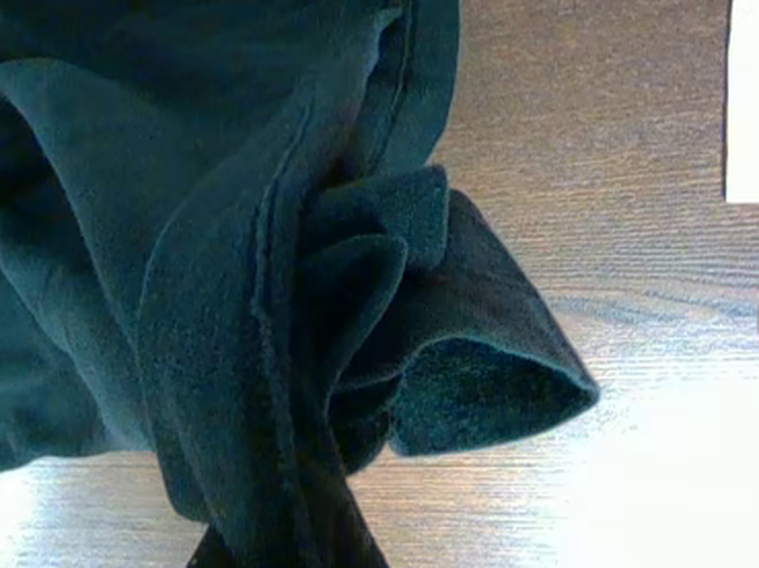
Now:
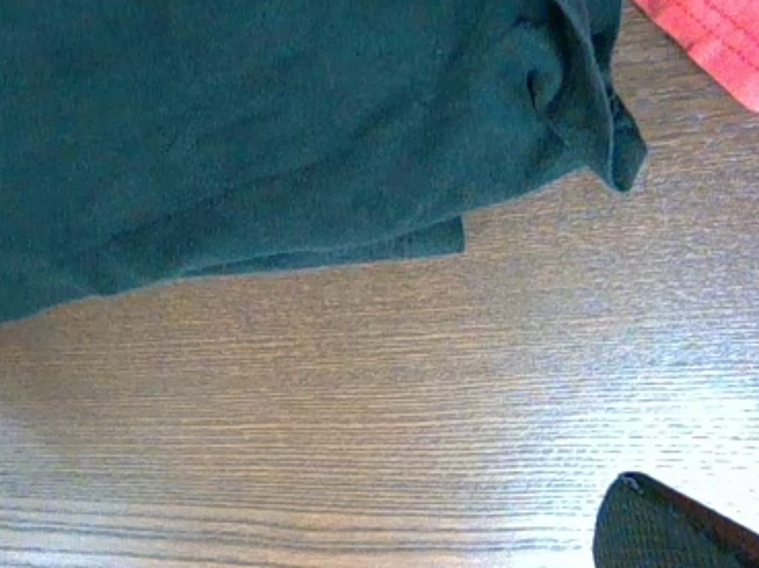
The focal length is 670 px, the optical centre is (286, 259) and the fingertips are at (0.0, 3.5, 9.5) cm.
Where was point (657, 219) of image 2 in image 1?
[585, 34]
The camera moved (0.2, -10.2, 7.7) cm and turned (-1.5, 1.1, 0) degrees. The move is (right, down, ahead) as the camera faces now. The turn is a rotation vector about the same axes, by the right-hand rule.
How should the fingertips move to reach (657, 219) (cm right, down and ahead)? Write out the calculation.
Same point in image 1: (585, 34)
Lens distortion: small
With the camera's turn undone = (585, 34) rotated by (1.5, -1.1, 0) degrees = (572, 16)
Parallax in y = 16 - 219 = -203 px
Pixels from centre = 16 - 259 = -243 px
Depth = (focal length × move down - pixels from centre × move ahead) / parallax = (670 × (-10.2) - (-243) × 7.7) / (-203) = (-6834 - (-1871.1)) / (-203) = -4962.9 / (-203) = 24.4 cm
Right of the camera = (x - centre x) × depth / focal length = (657 - 286) × 24.4 / 670 = 13.5 cm
Down from the camera = (y - centre y) × depth / focal length = (219 - 259) × 24.4 / 670 = -1.5 cm
From the fingertips = (right, down, depth) - fingertips = (13.5, -1.5, 24.4) - (0.0, 3.5, 9.5) = (13.5, -5.0, 14.9) cm
Is that point where the fingertips would close? no
